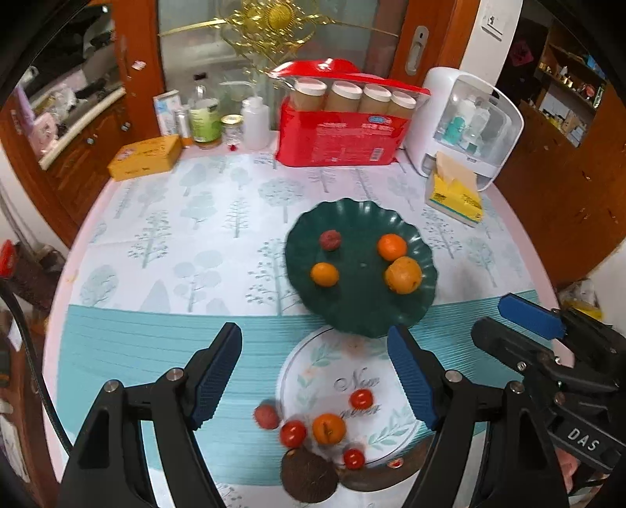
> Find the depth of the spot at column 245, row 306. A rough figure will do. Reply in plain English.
Maybe 311 mm.
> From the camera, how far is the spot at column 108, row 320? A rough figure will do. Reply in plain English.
Roughly 264 mm.
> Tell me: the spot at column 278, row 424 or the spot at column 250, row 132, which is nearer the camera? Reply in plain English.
The spot at column 278, row 424, by the look of it.
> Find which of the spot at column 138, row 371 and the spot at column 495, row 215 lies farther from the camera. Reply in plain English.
That would be the spot at column 495, row 215.
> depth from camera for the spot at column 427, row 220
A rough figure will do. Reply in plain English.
I'd estimate 441 mm.
